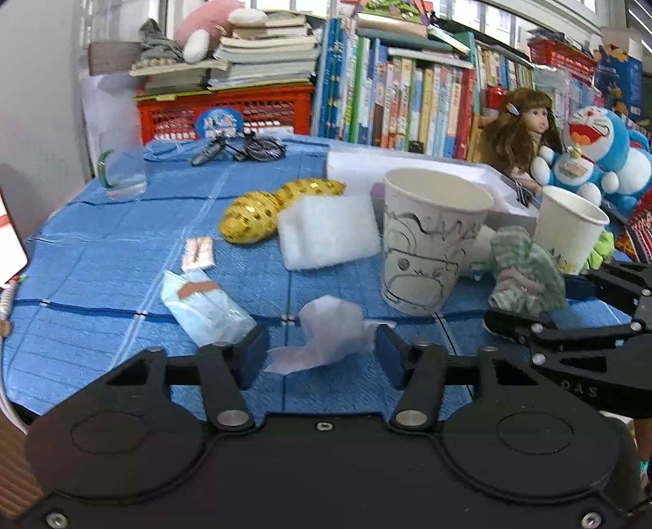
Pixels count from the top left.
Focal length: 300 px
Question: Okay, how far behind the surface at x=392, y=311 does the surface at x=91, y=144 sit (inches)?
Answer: 7.2 inches

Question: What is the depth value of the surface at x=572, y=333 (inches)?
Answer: 4.4 inches

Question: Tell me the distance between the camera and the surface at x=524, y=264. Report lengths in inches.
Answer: 7.4 inches

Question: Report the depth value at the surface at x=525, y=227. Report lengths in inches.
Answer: 11.8 inches

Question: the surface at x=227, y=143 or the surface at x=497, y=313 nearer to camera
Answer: the surface at x=497, y=313

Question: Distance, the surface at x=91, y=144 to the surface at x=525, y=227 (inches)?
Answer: 26.5 inches

